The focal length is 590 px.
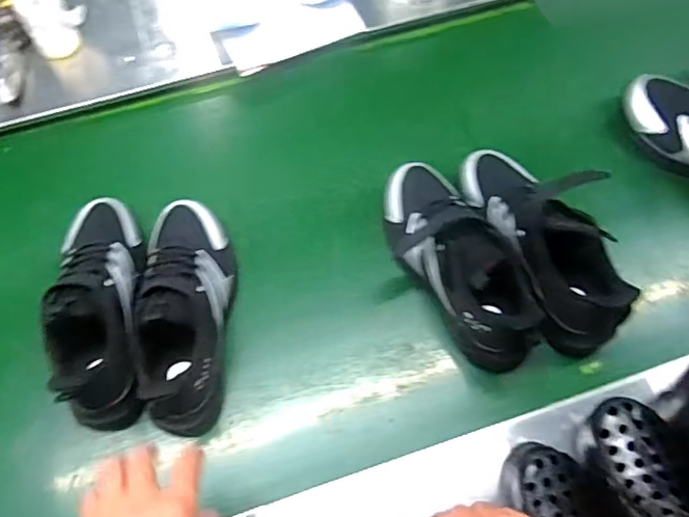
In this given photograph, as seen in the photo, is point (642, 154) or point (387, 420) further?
point (642, 154)

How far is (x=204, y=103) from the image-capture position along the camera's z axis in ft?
2.63

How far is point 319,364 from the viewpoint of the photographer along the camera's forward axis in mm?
676

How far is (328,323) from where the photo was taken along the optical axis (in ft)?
2.27

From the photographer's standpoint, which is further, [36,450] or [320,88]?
[320,88]

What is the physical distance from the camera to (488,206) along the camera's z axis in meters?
0.69

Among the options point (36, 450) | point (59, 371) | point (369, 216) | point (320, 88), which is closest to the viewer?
point (59, 371)

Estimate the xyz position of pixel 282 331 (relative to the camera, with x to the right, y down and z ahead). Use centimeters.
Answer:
(-7.3, 8.6, 68.6)

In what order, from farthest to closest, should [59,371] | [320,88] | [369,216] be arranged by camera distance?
[320,88] > [369,216] > [59,371]

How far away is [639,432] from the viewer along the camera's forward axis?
498mm

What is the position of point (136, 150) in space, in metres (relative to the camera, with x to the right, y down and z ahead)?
(-0.285, -0.149, 0.795)

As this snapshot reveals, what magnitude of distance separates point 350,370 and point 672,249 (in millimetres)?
446

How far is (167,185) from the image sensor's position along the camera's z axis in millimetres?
781

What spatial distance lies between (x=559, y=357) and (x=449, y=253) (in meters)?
0.18

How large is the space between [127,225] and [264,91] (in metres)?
0.27

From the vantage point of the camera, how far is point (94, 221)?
0.69 metres

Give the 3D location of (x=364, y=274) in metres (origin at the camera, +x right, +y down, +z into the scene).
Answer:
(0.025, 0.020, 0.722)

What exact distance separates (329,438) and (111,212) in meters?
0.37

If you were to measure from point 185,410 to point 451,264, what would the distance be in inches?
12.45

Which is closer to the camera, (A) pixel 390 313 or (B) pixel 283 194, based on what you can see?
(A) pixel 390 313

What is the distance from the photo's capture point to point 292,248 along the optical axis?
73.2 cm

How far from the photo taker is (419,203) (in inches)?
27.58

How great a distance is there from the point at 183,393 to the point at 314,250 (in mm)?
246
